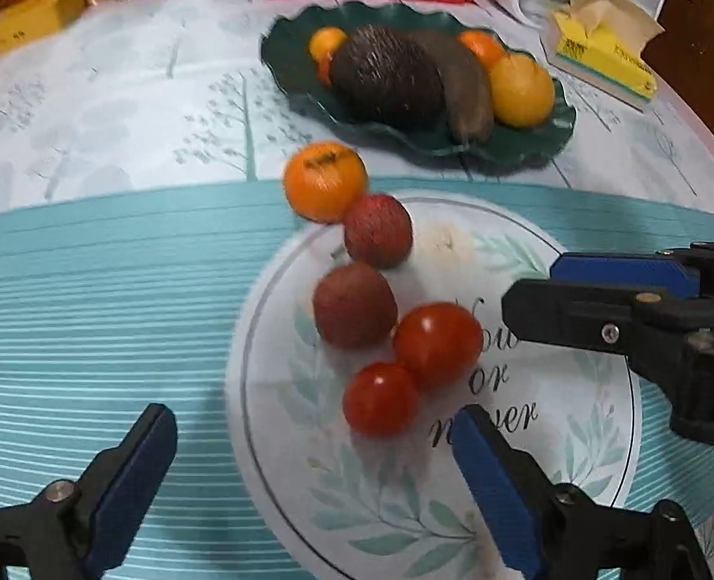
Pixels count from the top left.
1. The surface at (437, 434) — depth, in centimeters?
Somewhere near 14.9 cm.
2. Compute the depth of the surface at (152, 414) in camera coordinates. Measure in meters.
Estimated at 0.096 m.
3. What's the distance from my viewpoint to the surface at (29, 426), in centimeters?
Depth: 12.1 cm.
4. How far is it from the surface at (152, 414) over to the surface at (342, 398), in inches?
Looks like 3.0 in.
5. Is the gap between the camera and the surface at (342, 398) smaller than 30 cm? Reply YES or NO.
YES
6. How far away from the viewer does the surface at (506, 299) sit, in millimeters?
The camera is 118 mm from the surface at (506, 299).
